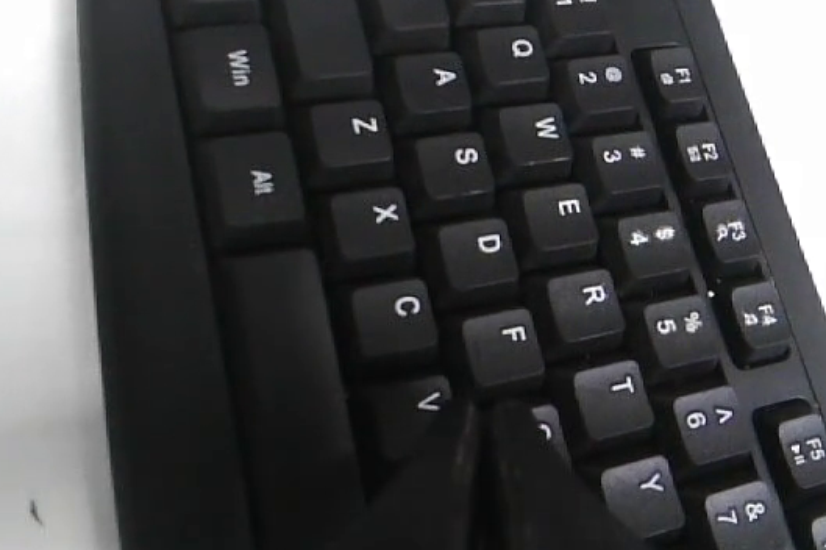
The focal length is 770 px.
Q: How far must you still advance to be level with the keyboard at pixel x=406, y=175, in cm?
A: Close to 5.1 cm.
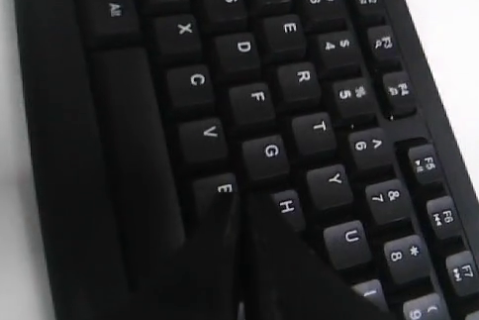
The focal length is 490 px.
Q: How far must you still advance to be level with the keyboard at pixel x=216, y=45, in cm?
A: Close to 6.5 cm.
